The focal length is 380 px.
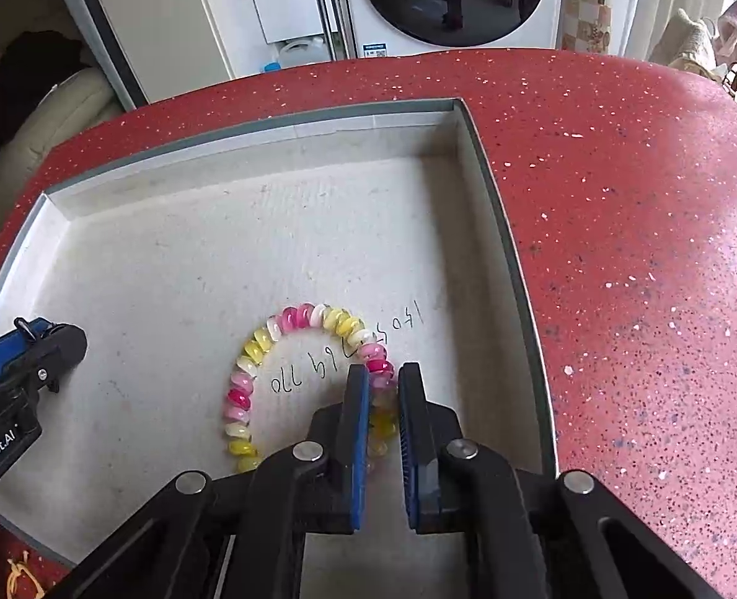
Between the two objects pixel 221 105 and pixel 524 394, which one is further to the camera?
pixel 221 105

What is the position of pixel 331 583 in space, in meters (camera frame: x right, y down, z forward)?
(-0.013, 0.096, 0.103)

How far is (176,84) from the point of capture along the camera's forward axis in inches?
29.39

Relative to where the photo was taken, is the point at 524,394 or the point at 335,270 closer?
the point at 524,394

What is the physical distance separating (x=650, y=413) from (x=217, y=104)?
0.351 m

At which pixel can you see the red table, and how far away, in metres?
(670, 230), 0.151 metres

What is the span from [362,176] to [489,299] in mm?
95

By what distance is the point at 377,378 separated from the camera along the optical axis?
5.14 inches

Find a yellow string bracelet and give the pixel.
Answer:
(22,584)

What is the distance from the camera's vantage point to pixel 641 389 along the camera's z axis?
0.393ft

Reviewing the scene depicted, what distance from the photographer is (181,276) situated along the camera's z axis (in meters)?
0.175

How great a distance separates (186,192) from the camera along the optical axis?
0.208m

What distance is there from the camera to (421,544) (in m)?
0.106

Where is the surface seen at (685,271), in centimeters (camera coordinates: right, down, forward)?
(15.5, -1.1, 13.9)

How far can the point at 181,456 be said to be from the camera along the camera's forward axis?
0.425ft

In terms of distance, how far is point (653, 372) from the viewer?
122 millimetres

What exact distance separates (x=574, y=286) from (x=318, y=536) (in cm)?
14.1

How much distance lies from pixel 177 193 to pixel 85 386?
12.7 cm
